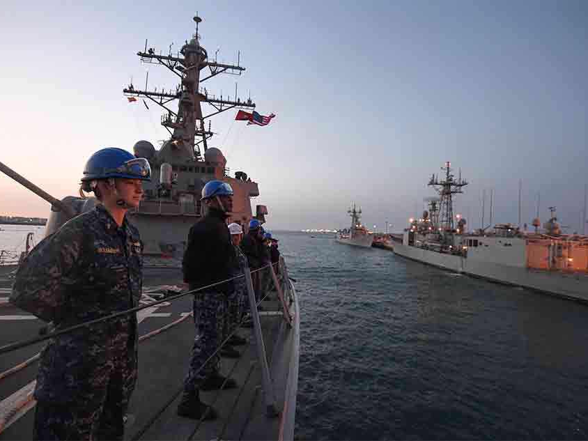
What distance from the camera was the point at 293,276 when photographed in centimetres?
2664

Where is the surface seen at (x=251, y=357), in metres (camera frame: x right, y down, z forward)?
(-0.55, 1.75, 3.74)

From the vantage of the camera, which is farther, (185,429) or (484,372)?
(484,372)

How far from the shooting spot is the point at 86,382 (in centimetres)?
131

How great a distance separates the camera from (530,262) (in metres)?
23.2

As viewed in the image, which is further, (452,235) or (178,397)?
(452,235)

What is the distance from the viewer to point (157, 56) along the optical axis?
18940 mm

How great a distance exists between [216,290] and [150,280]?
7.91m

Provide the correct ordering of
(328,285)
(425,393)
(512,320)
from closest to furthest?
1. (425,393)
2. (512,320)
3. (328,285)

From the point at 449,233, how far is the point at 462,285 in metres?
21.7

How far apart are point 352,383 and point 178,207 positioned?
10.8 meters

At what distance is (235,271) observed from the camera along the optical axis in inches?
137

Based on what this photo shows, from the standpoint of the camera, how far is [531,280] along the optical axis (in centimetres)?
2153

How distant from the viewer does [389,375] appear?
7373mm

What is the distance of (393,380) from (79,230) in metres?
7.77

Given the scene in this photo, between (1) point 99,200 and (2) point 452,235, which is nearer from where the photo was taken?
(1) point 99,200

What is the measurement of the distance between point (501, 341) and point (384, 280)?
14794 mm

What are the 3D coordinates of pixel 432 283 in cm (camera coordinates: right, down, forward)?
(1150, 527, 2434)

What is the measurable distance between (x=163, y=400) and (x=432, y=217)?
55.6 metres

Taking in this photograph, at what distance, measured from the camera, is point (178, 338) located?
4.39 metres

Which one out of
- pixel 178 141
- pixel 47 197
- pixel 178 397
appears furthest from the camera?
pixel 178 141

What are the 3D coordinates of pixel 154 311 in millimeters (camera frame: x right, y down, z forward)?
(-2902, 1879, 6019)

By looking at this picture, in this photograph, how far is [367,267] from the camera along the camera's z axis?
36.2 m
